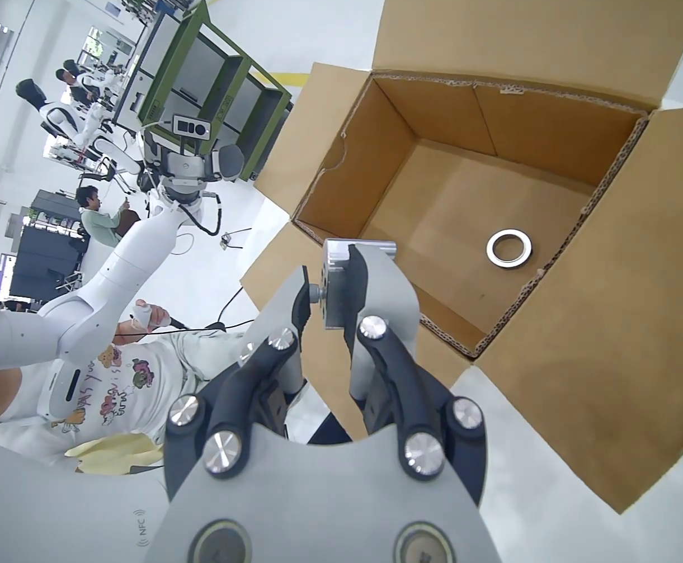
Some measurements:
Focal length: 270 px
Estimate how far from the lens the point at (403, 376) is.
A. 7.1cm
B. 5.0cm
A.
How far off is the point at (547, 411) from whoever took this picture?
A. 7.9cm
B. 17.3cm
B.
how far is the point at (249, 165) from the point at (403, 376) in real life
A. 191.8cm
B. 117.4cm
A.
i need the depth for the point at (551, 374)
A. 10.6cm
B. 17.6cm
B.
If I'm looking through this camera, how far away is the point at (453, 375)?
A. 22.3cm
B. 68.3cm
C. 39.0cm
A.
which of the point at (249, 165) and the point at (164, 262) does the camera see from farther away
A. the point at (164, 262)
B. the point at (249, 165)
A.
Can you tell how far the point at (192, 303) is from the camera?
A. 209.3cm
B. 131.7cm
A.
